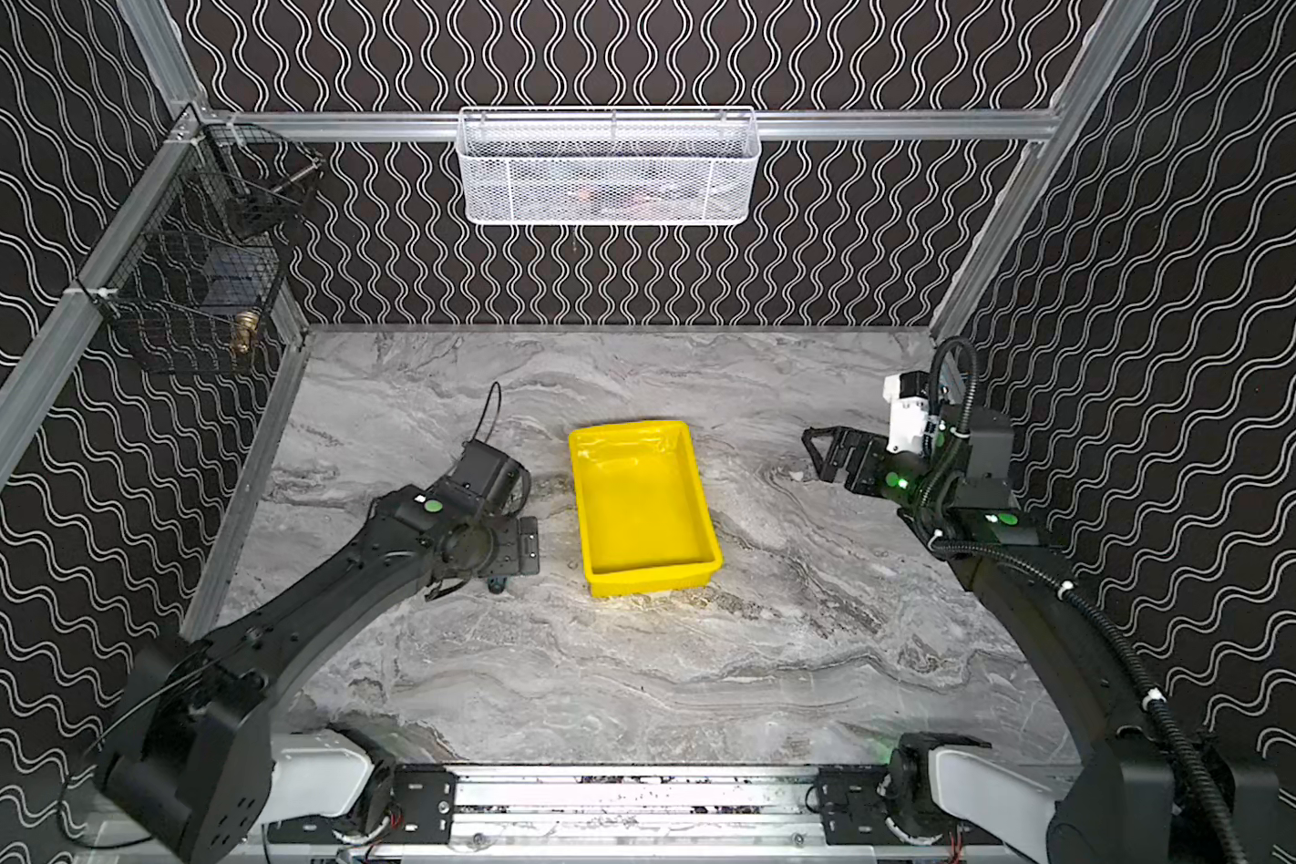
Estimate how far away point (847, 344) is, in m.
1.211
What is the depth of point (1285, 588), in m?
0.641
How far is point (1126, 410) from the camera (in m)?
0.835
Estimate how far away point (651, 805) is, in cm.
77.2
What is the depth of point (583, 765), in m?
0.794
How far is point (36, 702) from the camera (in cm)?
67.9
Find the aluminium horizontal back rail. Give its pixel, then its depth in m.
(213, 126), 0.928 m
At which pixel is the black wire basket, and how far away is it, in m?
(200, 273), 0.935 m
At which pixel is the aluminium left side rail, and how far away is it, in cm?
(37, 416), 63.6 cm
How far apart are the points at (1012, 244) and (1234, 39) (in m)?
0.396
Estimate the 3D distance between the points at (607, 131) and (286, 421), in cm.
67.7
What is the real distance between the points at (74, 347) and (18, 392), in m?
0.071
